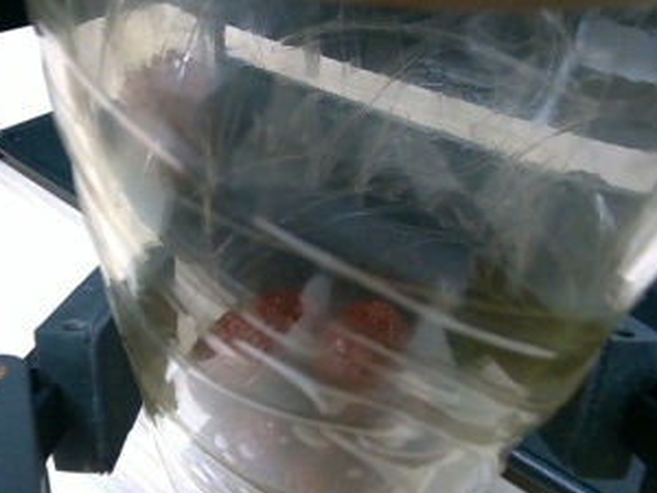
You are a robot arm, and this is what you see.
**Question:** Is the point at (1, 296) farther from the camera than the point at (154, 461)?
**Answer:** Yes

**Question:** Compute the norm of the vector from the point at (22, 316) to the point at (603, 430).
**Answer:** 0.212 m

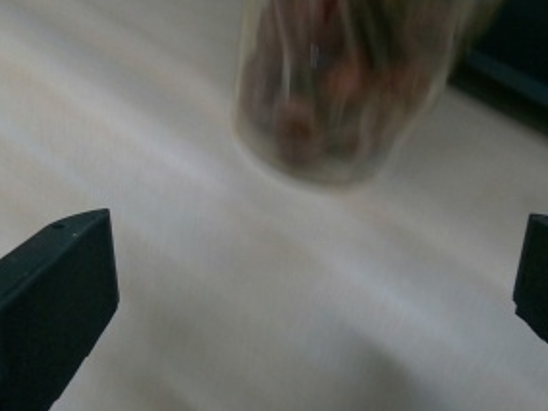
**Question:** Compute the norm of the vector from the point at (64, 282) to the point at (483, 356).
**Answer:** 0.113 m

